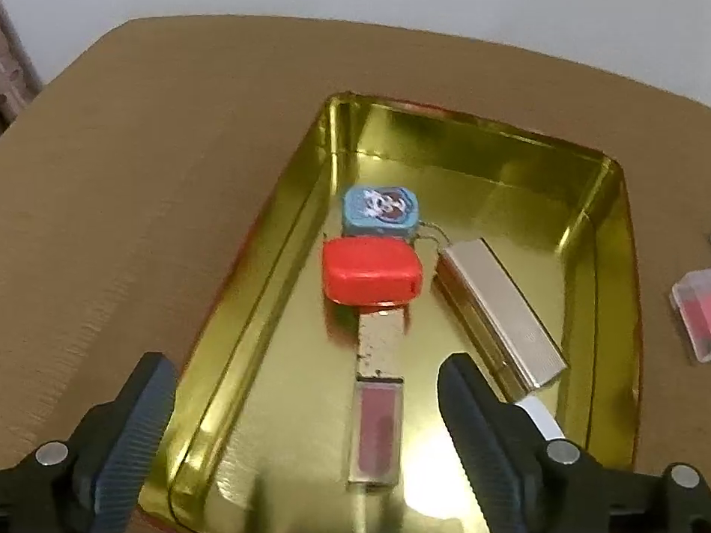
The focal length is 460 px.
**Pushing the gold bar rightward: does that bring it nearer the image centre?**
No

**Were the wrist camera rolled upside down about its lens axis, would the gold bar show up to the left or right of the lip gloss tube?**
Left

